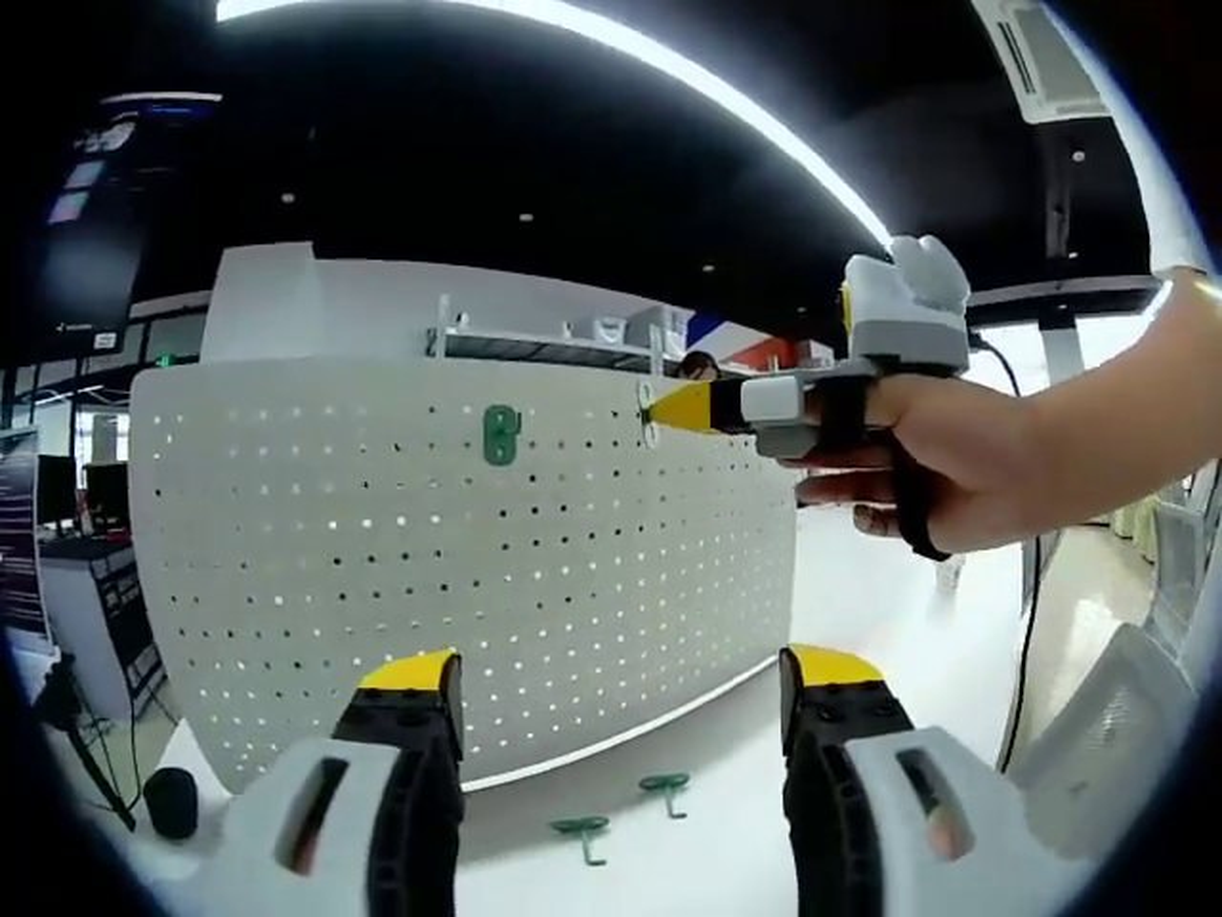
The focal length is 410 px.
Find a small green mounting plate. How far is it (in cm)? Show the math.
Position in the image: (503, 421)
Opposite edges: (502, 405), (502, 465)
Apparent size = 465 − 405 = 60 px
True size ≈ 4.4 cm
Depth = focal length × true size / apparent size = 410 × 4.4 / 60 = 30.1 cm
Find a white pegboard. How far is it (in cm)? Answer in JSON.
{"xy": [329, 526], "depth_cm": 22.2}
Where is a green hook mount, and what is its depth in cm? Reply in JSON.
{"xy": [663, 784], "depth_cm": 26.9}
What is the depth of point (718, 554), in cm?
42.6
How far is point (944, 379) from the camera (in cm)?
14.4
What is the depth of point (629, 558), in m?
0.358
